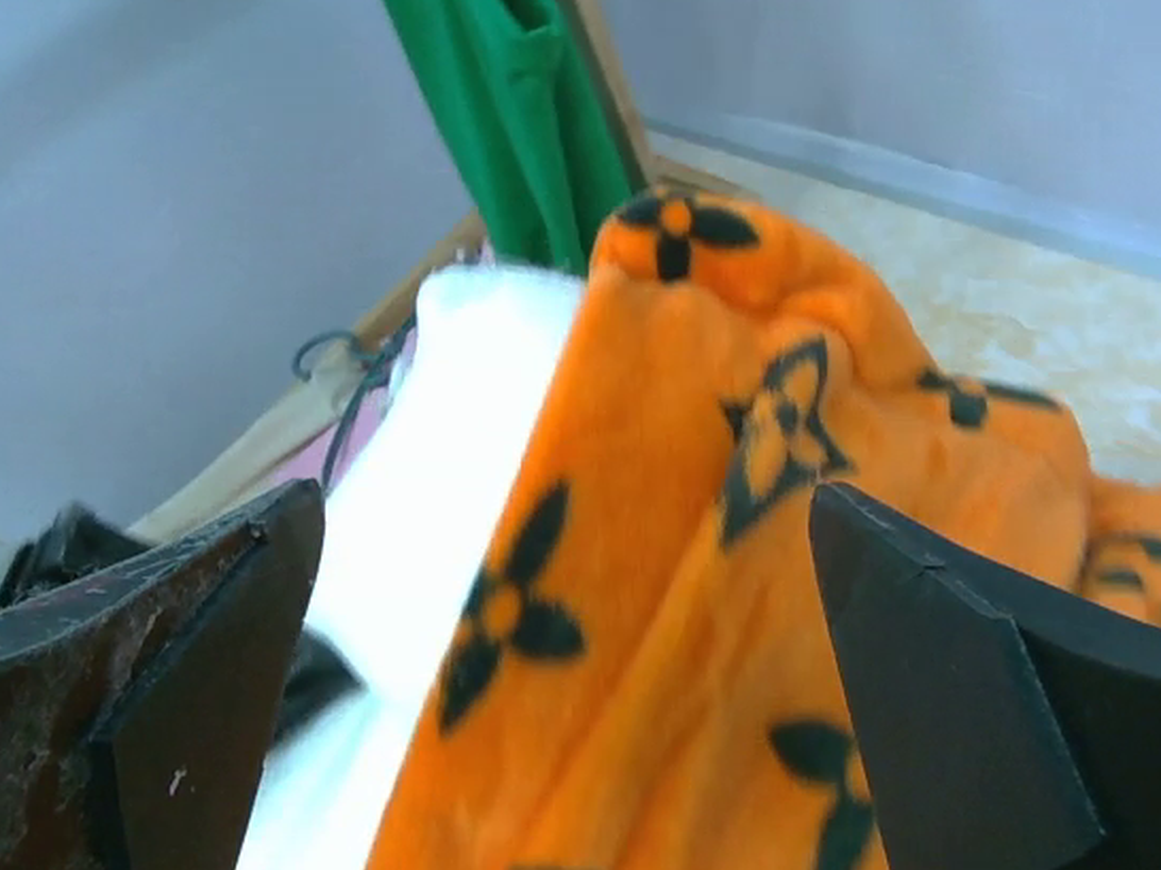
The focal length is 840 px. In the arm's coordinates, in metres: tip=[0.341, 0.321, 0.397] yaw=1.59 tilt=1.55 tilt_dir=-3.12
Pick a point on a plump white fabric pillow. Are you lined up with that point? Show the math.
Plump white fabric pillow: at (415, 505)
Spot straight below the gripper: (683, 663)
Error right in the image ≈ -0.079 m
Error up in the image ≈ 0.057 m
Image right, in the arm's axes = (cos(yaw), sin(yaw)) = (cos(1.59), sin(1.59)) = (-0.019, 1.000)
Image up, in the arm's axes = (-sin(yaw), cos(yaw)) = (-1.000, -0.019)
Move = error right × image right + error up × image up = -0.079 × (-0.019, 1.000) + 0.057 × (-1.000, -0.019) = (-0.055, -0.080) m
Target = tip + move = (0.341, 0.321) + (-0.055, -0.080) = (0.286, 0.241) m
Distance to move = √((-0.055)² + (-0.080)²) = 0.097 m
Lined up (within 0.02 m)? 0.097 ≥ 0.02, so no
